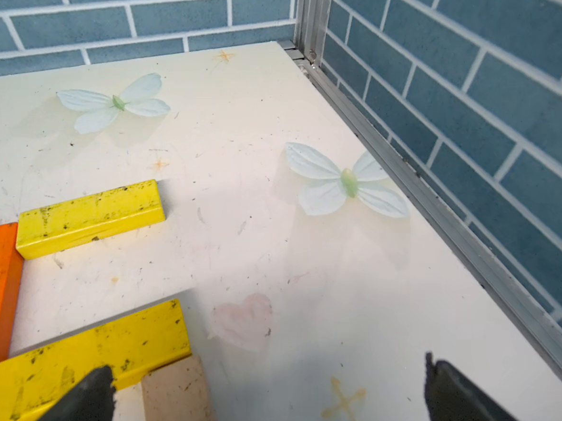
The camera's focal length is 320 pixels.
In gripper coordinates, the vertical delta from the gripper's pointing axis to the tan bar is 6.2 centimetres down.
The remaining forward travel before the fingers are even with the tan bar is 2.8 centimetres.
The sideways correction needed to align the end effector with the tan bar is 3.8 centimetres left.
